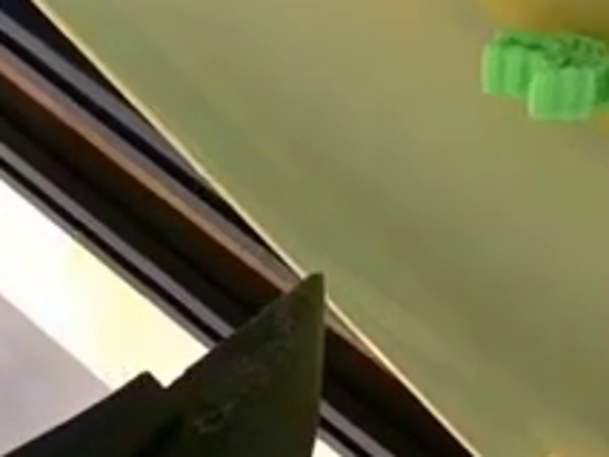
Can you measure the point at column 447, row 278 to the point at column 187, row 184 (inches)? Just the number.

4.3

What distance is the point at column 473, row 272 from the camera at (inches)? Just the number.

6.3

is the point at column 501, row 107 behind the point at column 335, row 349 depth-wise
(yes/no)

No.

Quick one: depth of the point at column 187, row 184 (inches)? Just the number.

9.8

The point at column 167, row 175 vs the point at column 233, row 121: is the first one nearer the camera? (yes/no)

No.

